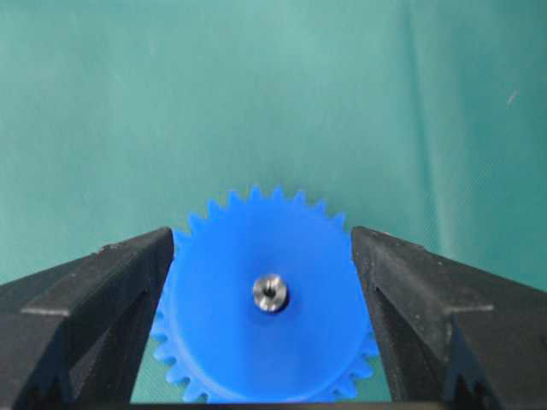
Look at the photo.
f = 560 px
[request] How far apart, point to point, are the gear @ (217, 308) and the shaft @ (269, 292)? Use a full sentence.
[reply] The distance separating the gear @ (217, 308) and the shaft @ (269, 292) is roughly 1.9 centimeters.
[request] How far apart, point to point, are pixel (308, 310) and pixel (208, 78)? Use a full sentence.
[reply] The distance separating pixel (308, 310) and pixel (208, 78) is roughly 12.0 centimeters.
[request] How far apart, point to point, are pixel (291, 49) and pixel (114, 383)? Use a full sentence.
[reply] The distance separating pixel (291, 49) and pixel (114, 383) is roughly 18.5 centimeters.
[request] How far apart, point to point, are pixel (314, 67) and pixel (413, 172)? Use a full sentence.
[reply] The distance separating pixel (314, 67) and pixel (413, 172) is roughly 6.7 centimeters.
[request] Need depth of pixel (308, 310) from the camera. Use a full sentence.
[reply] From the viewpoint of this photo, pixel (308, 310) is 19.4 centimeters away.
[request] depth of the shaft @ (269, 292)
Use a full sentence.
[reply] Measured from the camera, the shaft @ (269, 292) is 19.4 centimeters away.
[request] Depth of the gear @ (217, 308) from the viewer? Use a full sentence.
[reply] The gear @ (217, 308) is at a depth of 19.2 centimeters.
